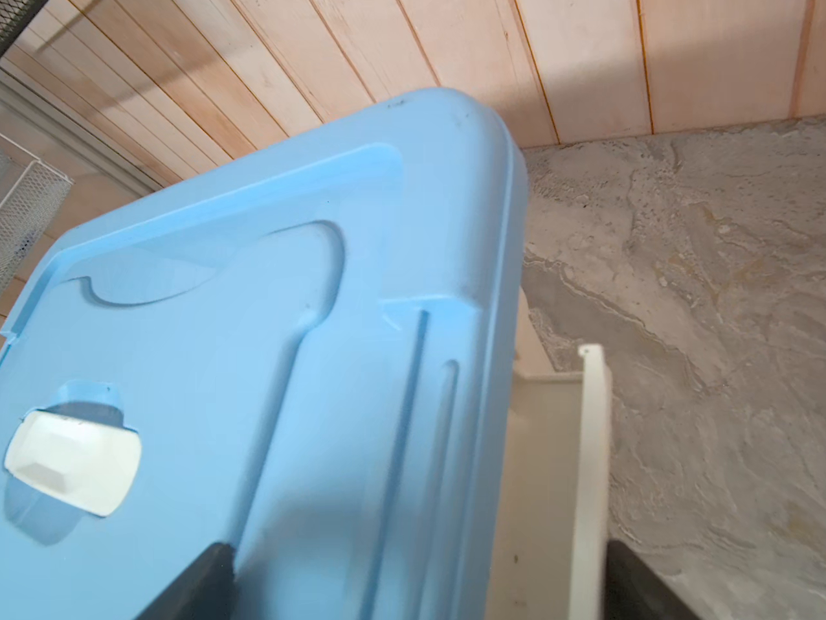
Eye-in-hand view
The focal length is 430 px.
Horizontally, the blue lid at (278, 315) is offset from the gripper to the left.
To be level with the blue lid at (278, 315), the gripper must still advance 2.0 in.
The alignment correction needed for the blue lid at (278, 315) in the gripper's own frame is 1.5 in to the left and 1.2 in up.
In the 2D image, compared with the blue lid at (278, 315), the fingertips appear lower.
